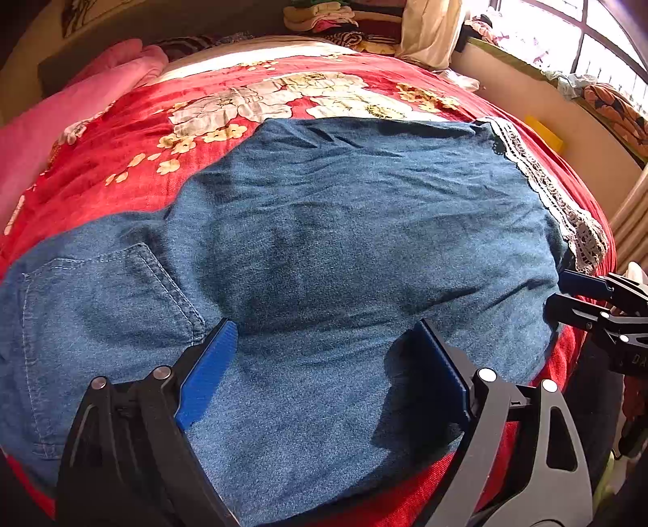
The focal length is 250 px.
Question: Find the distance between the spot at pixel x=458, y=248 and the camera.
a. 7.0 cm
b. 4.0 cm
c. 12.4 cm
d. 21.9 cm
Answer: c.

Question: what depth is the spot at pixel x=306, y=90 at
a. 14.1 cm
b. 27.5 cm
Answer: b.

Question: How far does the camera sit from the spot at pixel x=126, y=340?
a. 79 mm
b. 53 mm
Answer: a.

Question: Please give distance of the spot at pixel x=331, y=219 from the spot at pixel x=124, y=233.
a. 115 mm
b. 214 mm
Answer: a.

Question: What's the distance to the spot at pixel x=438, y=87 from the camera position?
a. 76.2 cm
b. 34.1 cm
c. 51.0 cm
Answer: b.

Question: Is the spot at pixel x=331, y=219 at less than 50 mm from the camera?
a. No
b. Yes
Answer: a.

